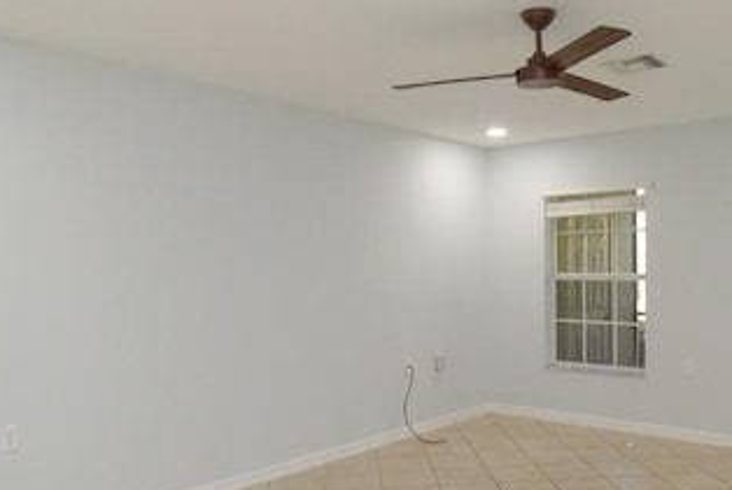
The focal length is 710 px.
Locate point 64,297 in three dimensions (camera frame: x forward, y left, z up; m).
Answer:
(3.72, 1.50, -0.27)

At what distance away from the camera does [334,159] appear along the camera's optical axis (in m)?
5.11

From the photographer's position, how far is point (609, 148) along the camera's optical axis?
571 cm

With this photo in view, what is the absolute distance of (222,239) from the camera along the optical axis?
14.5 feet

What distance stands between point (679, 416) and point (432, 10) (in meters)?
3.87

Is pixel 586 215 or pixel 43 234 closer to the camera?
pixel 43 234

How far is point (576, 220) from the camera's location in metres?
6.03

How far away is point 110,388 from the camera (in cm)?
386

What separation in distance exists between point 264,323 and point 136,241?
100 centimetres

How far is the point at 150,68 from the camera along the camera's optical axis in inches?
161

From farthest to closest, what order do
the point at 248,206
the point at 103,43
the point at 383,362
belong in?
the point at 383,362 > the point at 248,206 > the point at 103,43

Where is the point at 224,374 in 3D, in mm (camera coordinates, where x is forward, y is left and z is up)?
(4384, 845, -799)

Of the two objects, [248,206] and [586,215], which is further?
[586,215]

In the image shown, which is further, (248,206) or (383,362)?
(383,362)

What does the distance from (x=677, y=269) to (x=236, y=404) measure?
3.44 m

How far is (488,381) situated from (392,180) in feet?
7.09

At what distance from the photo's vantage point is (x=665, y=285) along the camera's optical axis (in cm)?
536

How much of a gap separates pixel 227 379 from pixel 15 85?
194 centimetres

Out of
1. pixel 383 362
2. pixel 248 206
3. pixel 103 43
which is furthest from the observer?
pixel 383 362

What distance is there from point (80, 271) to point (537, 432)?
3.65m

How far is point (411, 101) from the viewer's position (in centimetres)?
466

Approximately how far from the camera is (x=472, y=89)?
4306 millimetres

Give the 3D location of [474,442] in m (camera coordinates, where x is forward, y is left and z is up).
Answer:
(5.35, -0.85, -1.54)
